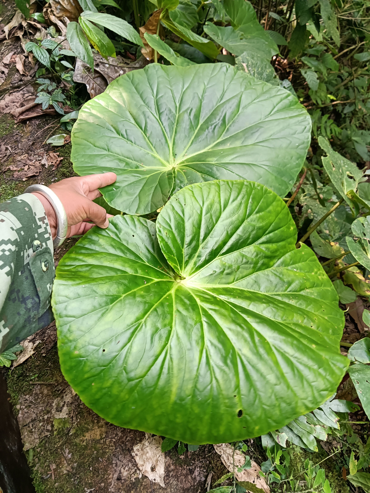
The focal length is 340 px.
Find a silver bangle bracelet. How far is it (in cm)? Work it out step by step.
Position in the image: (56, 210)
Edge pixels: (41, 185), (65, 238)
Apparent size = √((65 − 41)² + (238 − 185)²) = 58 px
Physical size ≈ 6.2 cm
Distance from the camera = focal length × physical size / apparent size = 340 × 6.2 / 58 = 36.3 cm
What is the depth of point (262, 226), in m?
0.388
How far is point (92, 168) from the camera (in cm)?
43.0
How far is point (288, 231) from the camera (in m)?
0.400
